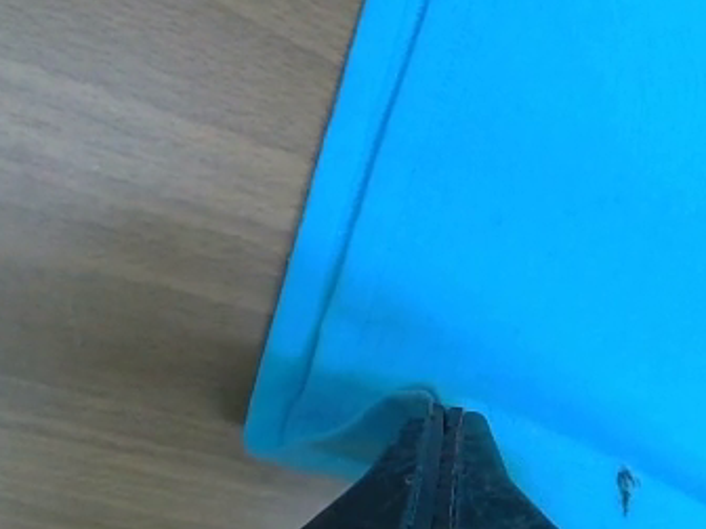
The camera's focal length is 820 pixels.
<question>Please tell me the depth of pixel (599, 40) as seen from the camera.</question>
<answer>~0.245 m</answer>
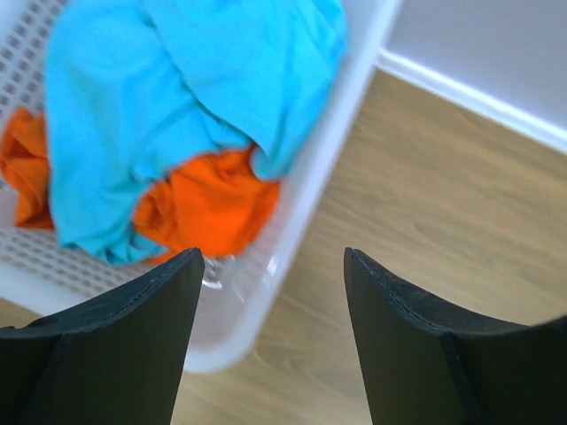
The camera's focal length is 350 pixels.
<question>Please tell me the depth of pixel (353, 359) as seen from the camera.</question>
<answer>~0.328 m</answer>
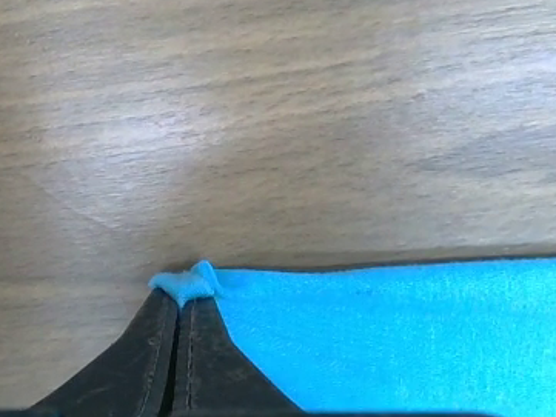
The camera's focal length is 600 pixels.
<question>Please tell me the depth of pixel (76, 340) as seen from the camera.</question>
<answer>~0.150 m</answer>
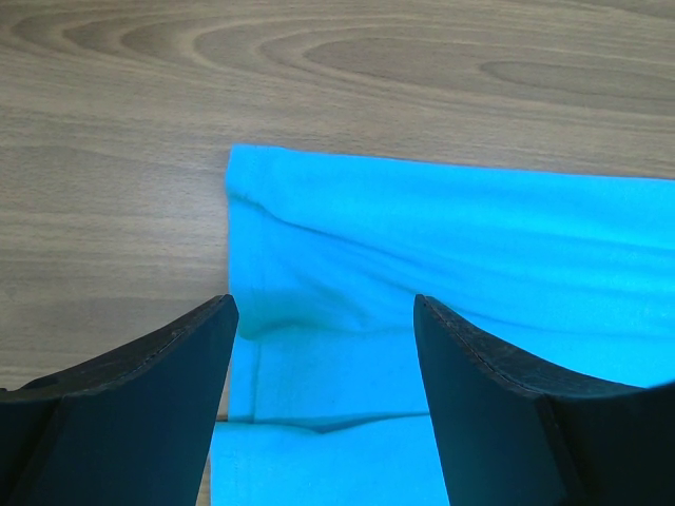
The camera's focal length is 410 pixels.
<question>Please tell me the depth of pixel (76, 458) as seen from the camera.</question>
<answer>~0.062 m</answer>
